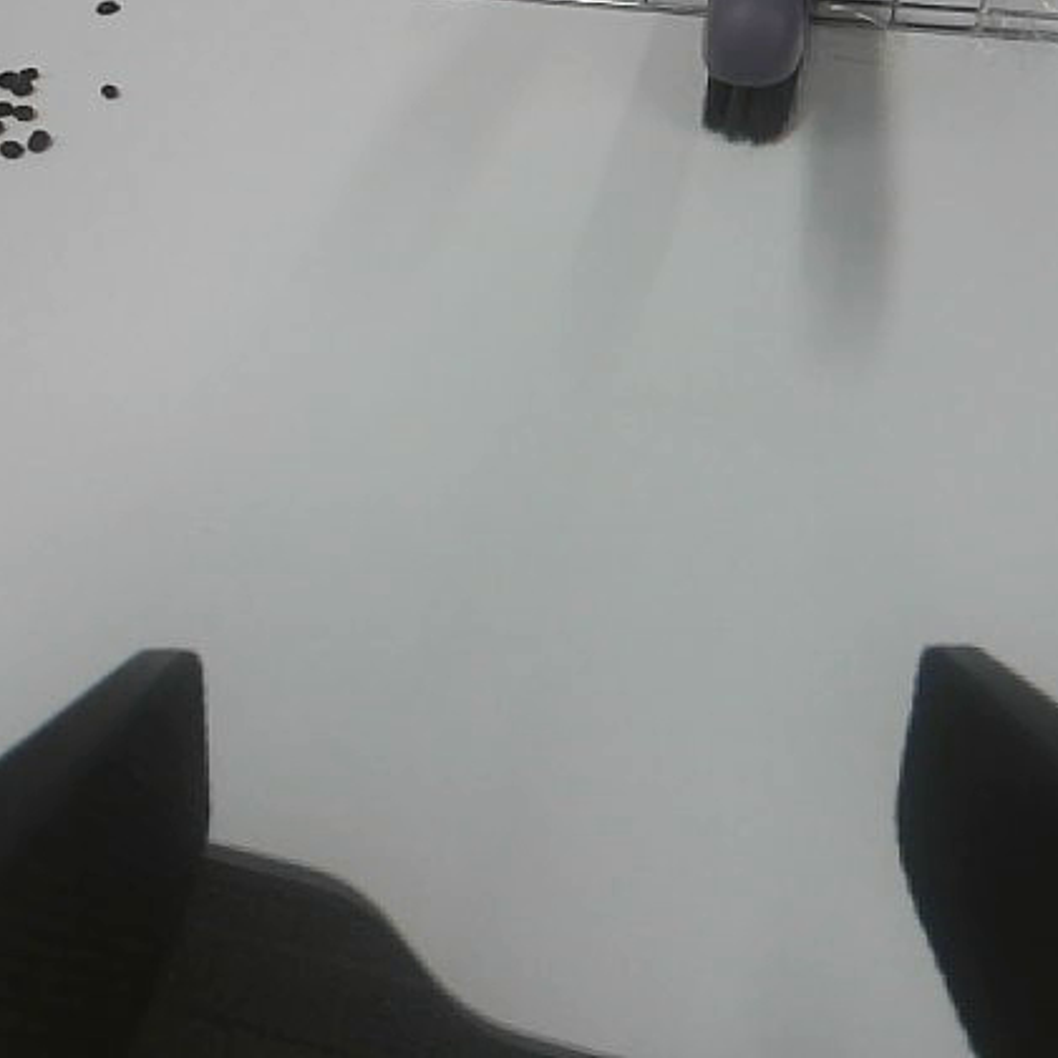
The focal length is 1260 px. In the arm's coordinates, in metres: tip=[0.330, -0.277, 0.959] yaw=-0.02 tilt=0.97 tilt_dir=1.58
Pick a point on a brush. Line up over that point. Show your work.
Brush: at (767, 1)
Where the gripper would land: below the image
Gap right in the image ≈ 0.058 m
Gap up in the image ≈ 0.243 m
Image right, in the arm's axes = (cos(yaw), sin(yaw)) = (cos(-0.02), sin(-0.02)) = (1.000, -0.020)
Image up, in the arm's axes = (-sin(yaw), cos(yaw)) = (0.020, 1.000)
Move = gap right × image right + gap up × image up = 0.058 × (1.000, -0.020) + 0.243 × (0.020, 1.000) = (0.063, 0.242) m
New position = tip + move = (0.330, -0.277) + (0.063, 0.242) = (0.393, -0.035) m
Distance to move = √(0.063² + 0.242²) = 0.250 m
Lined up already (within 0.02 m)? 0.250 ≥ 0.02, so no
